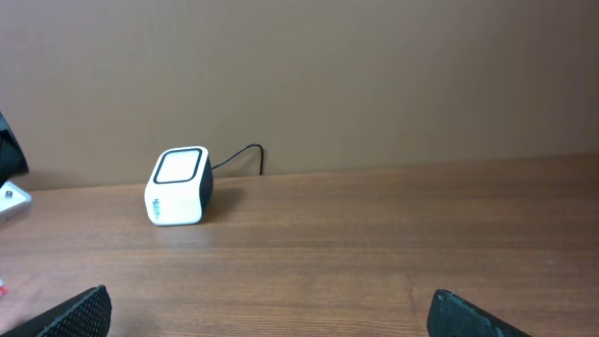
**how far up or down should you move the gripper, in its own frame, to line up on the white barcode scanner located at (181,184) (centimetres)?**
14.0 down

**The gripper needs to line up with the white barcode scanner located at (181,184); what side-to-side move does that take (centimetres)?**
13.7 left

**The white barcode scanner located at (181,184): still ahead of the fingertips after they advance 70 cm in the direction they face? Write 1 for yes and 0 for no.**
0

